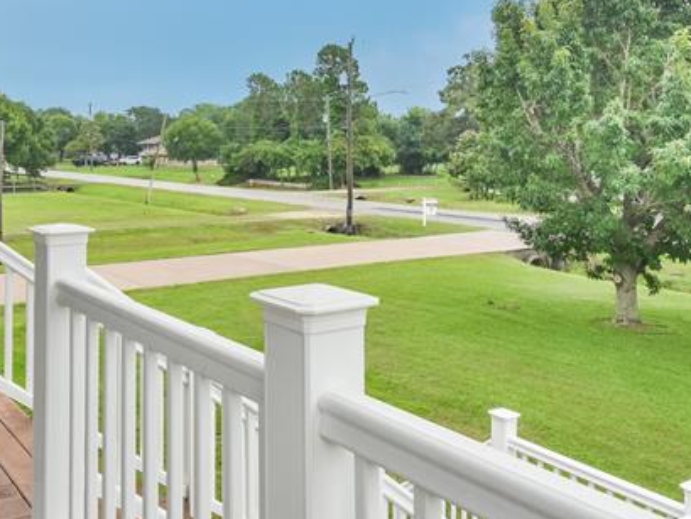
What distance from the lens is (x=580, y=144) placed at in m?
4.76

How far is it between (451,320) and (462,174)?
0.97 metres

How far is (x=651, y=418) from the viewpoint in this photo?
4.41 metres

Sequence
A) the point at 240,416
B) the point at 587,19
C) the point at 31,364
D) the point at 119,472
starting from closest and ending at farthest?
the point at 240,416 → the point at 119,472 → the point at 31,364 → the point at 587,19

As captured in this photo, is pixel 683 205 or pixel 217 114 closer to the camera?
pixel 683 205

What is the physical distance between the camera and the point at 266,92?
7647 mm

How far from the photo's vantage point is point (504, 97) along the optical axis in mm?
5094

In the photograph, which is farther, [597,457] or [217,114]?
[217,114]

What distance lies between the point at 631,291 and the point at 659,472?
5.01 ft

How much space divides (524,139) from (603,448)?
1.87 m

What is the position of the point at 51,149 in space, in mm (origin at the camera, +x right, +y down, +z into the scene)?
(-2823, -1050, 6857)

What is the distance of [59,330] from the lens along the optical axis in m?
1.91

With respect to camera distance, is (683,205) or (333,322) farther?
(683,205)

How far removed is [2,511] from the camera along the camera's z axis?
96.4 inches

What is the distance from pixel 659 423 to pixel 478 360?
1.01 meters

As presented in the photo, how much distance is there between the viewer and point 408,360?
15.9 feet

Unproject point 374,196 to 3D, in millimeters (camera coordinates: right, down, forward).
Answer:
(210, -560, 6550)

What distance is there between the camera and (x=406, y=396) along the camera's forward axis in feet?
15.0

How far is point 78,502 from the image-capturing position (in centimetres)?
198

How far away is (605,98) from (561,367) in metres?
1.61

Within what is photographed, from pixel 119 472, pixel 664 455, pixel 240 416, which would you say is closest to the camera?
pixel 240 416

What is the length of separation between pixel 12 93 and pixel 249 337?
3.55 metres

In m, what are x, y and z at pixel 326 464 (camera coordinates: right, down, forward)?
(-0.03, 0.27, 1.08)
